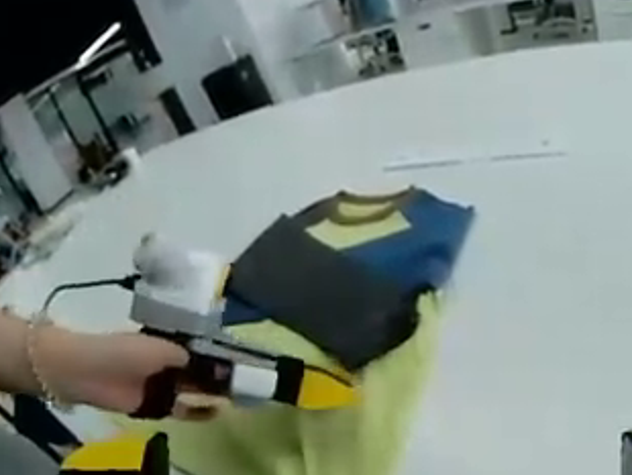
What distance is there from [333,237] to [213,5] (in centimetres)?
290.8

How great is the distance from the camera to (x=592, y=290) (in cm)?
32.1

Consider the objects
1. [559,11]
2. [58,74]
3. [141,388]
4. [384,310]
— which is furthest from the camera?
[58,74]

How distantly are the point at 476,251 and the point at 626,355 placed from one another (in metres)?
0.206

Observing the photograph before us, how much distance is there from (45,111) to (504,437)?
7120mm

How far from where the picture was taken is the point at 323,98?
128.9cm

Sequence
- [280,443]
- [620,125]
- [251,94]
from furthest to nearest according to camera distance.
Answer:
[251,94]
[620,125]
[280,443]

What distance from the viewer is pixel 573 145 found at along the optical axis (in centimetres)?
51.8

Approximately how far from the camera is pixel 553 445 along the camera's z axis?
23.5 centimetres

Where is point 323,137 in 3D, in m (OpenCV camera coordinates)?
(0.012, -0.225, 0.960)

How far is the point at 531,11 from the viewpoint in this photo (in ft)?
12.630

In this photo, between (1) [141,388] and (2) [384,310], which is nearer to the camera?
(1) [141,388]

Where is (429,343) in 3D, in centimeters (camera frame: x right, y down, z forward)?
(9.8, 9.3, 36.2)

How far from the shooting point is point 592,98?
607 millimetres

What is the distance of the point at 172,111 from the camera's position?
3713 mm

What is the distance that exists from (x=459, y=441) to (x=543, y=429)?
62mm

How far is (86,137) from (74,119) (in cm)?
36.2

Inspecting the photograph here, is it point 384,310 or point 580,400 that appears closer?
point 580,400

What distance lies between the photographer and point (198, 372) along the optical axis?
0.984 ft

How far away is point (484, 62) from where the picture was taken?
0.995 m

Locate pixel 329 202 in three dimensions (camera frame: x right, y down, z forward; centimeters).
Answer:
(2.0, -5.3, 66.0)

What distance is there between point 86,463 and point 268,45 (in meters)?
3.194

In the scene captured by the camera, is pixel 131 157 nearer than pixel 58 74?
Yes
